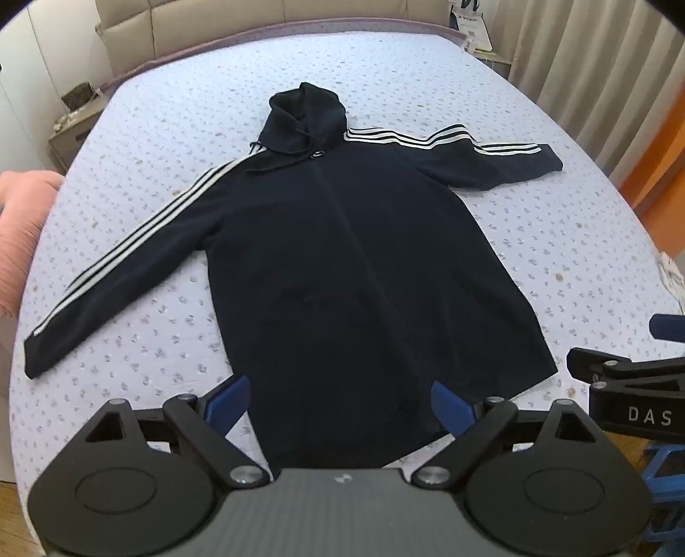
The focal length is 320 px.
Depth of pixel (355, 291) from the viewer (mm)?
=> 469 millimeters
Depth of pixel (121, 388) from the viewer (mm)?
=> 381 millimeters
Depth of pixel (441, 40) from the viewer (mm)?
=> 1204 millimeters
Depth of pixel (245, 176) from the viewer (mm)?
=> 600 millimeters
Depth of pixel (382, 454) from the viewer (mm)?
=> 364 millimeters
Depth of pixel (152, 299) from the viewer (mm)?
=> 455 millimeters
